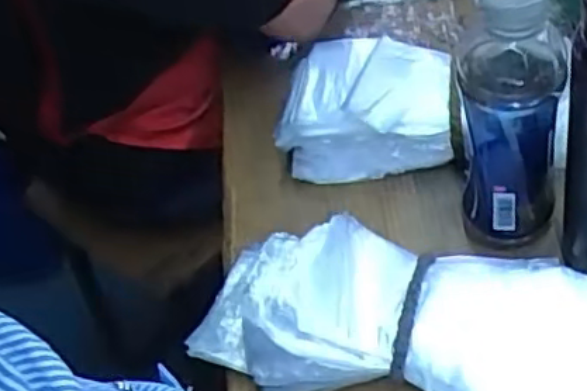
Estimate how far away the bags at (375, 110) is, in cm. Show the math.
Opposite edges: (276, 126), (450, 126)
Physical size ≈ 14.7 cm
Size in the image = 450 - 276 = 174 px
Focal length ≈ 800 px
Depth = focal length · physical size / size in the image = 800 · 14.7 / 174 = 67.6 cm
